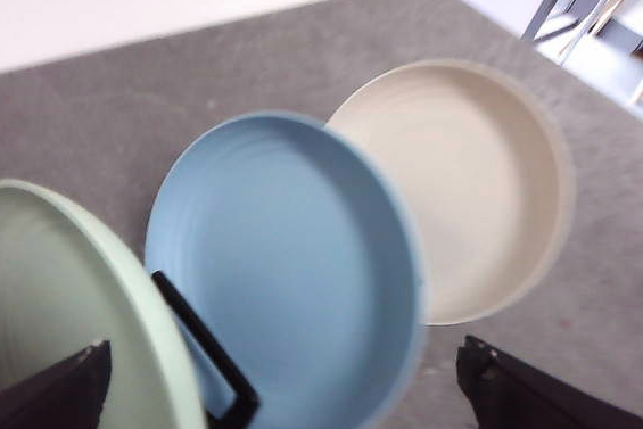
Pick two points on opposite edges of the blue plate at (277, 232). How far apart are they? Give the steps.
True size ~ 20.3 cm
Opposite edges: (211, 129), (378, 415)
Size in the image = sqrt((378 - 211)**2 + (415 - 129)**2) = 331 px
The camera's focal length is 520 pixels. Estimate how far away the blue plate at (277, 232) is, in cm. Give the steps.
Distance from the camera = focal length * true size / size in the image = 520 * 20.3 / 331 = 31.9 cm
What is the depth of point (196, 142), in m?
0.344
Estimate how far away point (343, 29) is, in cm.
74.7
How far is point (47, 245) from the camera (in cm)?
23.3
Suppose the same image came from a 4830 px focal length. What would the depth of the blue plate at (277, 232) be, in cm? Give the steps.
Distance from the camera = focal length * true size / size in the image = 4830 * 20.3 / 331 = 296.2 cm
